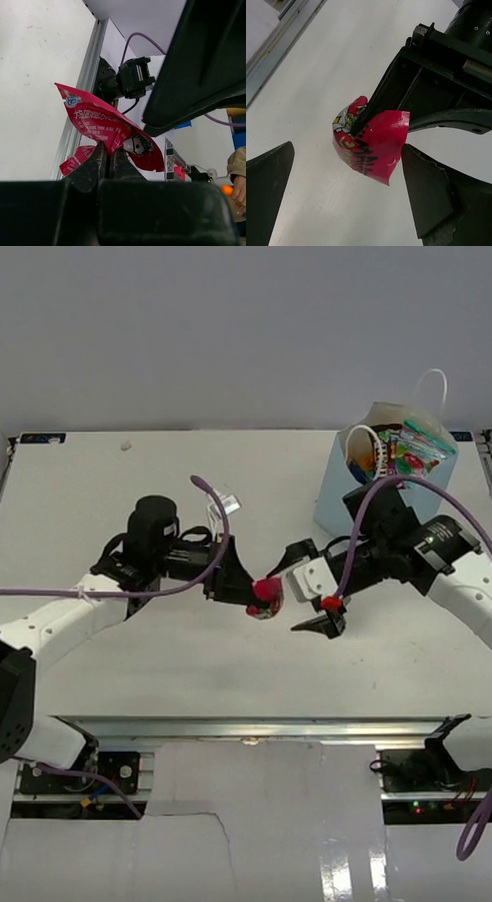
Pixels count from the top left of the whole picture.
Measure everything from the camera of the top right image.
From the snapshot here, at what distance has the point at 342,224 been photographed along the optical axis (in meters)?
0.377

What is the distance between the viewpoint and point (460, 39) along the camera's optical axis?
0.560ft

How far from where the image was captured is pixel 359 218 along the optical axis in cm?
39.6

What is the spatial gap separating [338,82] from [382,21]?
201 mm

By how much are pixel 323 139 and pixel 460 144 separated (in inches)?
15.37

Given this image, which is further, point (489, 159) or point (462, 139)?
point (489, 159)

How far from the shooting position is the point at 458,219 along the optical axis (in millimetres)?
72

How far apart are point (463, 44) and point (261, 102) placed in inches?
12.32

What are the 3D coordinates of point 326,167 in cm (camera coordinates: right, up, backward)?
(-8.2, -8.5, -37.5)

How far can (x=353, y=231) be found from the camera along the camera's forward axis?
1.269 feet

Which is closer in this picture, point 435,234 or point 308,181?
point 435,234

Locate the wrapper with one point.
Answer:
[370, 141]

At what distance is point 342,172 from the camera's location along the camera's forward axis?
390 mm

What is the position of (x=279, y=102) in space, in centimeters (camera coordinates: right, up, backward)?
(-15.9, 3.7, -34.8)

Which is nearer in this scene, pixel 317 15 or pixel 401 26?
pixel 317 15

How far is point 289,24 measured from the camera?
38.0 cm

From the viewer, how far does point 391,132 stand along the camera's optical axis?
14.9cm

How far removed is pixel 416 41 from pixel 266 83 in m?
0.281
